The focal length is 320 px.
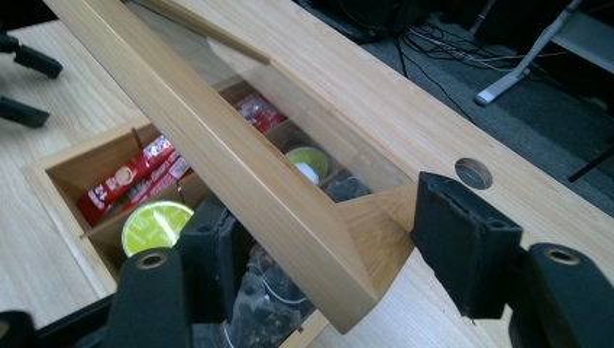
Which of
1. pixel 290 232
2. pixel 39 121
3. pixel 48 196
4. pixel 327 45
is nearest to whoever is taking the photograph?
pixel 290 232

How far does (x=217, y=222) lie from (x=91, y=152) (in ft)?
0.761

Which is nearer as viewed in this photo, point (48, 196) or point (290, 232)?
point (290, 232)

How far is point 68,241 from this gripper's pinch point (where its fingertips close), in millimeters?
192

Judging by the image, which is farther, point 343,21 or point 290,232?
point 343,21

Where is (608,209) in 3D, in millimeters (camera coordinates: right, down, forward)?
(1215, 143, 1259)

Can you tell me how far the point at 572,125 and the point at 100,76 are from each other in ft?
6.466

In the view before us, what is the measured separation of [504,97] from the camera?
1607mm

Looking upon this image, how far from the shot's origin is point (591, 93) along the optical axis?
5.494 feet

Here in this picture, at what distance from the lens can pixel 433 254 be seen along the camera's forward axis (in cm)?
8.6

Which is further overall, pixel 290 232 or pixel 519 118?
pixel 519 118

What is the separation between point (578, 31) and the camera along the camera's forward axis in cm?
143.3

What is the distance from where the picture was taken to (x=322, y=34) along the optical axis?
52.8 centimetres

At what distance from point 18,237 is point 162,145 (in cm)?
14.7

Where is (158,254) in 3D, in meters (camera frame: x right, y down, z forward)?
(-0.030, 0.017, 0.065)

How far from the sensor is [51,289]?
252mm

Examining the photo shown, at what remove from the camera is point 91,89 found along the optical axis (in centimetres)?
38.0

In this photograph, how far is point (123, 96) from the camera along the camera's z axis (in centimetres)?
38.1

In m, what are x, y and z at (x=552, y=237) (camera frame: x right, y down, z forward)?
(0.282, 0.072, 0.358)

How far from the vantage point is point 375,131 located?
41.3 cm

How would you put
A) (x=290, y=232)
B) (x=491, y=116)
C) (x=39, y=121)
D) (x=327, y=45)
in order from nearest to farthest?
1. (x=290, y=232)
2. (x=39, y=121)
3. (x=327, y=45)
4. (x=491, y=116)

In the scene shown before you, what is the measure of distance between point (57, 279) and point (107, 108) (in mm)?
200

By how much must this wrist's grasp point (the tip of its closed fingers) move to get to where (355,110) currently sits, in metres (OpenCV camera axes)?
(0.058, -0.092, 0.317)

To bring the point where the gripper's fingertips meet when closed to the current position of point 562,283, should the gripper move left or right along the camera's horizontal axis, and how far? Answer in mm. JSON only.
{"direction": "right", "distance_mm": 36}

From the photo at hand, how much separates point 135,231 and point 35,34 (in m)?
0.394

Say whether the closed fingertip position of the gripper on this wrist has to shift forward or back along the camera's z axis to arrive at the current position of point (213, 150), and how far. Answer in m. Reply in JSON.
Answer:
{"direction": "back", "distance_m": 0.037}

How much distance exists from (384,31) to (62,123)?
5.257ft
